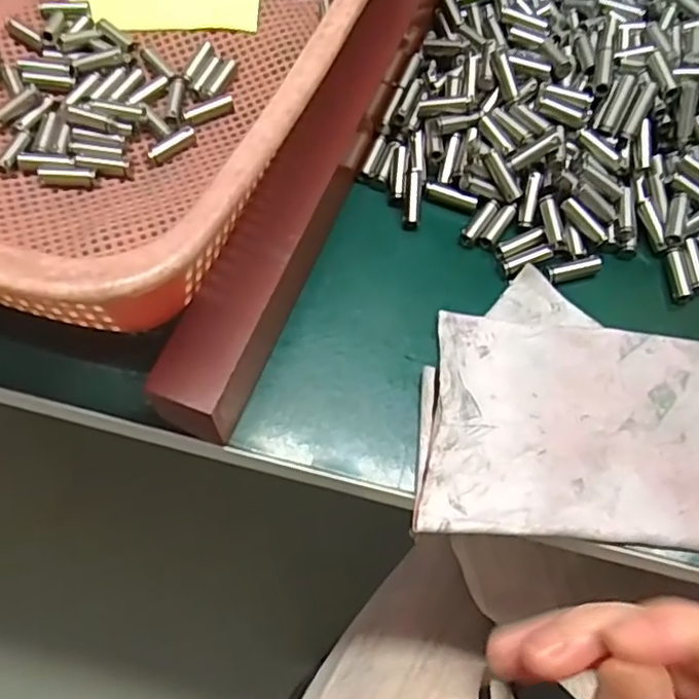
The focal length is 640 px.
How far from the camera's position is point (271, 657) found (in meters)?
1.065

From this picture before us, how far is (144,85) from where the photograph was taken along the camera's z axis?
31.3 centimetres

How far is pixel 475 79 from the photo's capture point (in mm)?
298

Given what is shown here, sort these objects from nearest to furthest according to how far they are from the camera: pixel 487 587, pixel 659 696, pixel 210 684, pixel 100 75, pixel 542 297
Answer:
pixel 659 696 < pixel 542 297 < pixel 100 75 < pixel 487 587 < pixel 210 684

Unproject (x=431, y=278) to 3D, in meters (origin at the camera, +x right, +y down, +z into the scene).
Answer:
(0.036, -0.032, 0.284)

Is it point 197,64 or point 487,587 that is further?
point 487,587

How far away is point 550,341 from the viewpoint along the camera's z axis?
0.265 m

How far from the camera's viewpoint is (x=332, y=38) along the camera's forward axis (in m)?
0.227

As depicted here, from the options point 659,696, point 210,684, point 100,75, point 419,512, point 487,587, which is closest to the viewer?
point 659,696

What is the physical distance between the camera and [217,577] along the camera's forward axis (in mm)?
1110

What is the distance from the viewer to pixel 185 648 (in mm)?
1069

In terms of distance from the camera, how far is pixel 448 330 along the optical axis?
26.5 centimetres

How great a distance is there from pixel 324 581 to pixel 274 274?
3.127 ft

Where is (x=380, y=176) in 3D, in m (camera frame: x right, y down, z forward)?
(0.015, -0.080, 0.297)

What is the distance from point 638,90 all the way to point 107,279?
0.792 ft

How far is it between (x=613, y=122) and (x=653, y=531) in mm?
176

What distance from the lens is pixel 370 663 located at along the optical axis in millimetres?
402

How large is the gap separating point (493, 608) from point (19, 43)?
0.406 m

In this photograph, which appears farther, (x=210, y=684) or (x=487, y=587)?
(x=210, y=684)

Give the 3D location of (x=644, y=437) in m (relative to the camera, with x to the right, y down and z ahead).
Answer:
(0.114, 0.034, 0.249)

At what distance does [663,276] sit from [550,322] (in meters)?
0.060

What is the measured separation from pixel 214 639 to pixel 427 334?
0.983 meters
